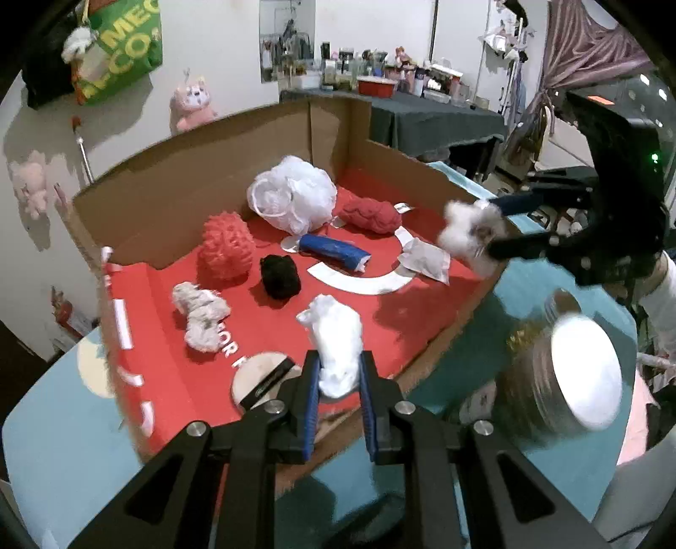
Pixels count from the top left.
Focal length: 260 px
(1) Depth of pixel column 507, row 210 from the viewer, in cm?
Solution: About 18 centimetres.
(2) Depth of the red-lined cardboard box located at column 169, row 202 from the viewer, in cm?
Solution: About 21 centimetres.
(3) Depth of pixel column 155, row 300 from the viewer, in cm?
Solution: About 21 centimetres.
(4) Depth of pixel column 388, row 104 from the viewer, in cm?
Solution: About 72 centimetres.
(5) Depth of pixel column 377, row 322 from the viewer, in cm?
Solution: About 22 centimetres.
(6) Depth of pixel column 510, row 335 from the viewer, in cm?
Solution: About 21 centimetres.
